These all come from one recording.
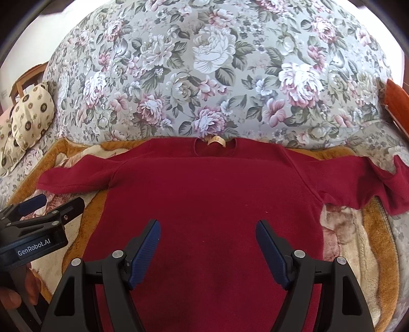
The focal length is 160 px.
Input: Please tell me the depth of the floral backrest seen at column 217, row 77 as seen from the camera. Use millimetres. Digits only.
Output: 304
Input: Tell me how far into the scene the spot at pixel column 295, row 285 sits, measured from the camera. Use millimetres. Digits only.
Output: 50
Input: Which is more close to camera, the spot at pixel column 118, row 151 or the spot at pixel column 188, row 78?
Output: spot at pixel column 188, row 78
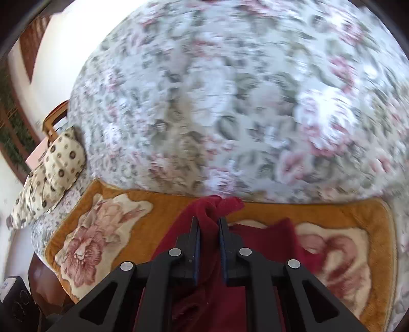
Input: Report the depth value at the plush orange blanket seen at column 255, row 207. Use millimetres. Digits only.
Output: 308
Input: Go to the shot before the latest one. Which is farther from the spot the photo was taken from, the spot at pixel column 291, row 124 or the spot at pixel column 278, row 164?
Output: spot at pixel column 291, row 124
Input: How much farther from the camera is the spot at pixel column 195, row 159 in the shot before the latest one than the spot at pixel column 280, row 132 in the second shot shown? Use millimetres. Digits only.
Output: 45
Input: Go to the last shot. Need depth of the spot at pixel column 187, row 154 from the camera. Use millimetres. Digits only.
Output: 342
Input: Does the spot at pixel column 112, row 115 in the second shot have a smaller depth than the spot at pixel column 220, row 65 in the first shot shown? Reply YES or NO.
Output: NO
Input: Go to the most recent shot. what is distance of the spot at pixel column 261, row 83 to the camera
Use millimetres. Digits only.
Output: 227
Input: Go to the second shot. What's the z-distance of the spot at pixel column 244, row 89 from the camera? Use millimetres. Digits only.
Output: 246
